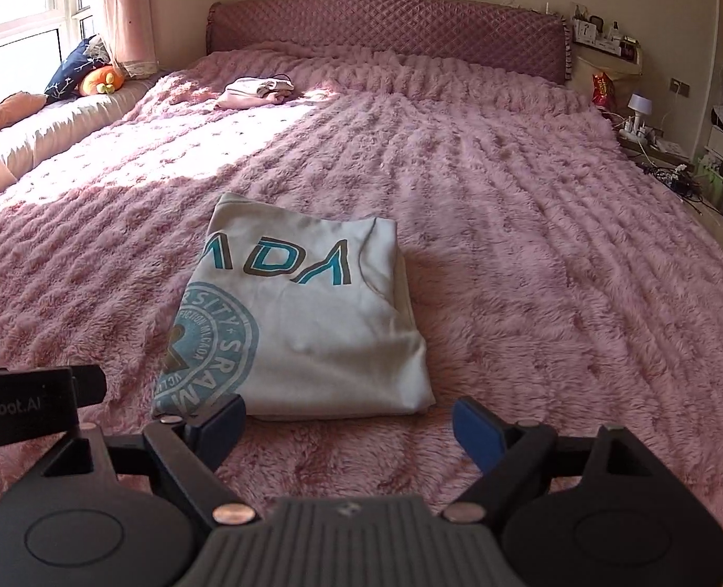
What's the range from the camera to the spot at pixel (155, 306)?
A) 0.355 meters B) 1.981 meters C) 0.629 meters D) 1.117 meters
A

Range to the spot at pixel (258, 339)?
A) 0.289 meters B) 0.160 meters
A

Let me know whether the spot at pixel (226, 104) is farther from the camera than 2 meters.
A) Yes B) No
B

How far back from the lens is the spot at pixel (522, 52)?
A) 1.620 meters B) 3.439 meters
A

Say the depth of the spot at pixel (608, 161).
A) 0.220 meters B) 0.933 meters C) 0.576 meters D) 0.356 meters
B

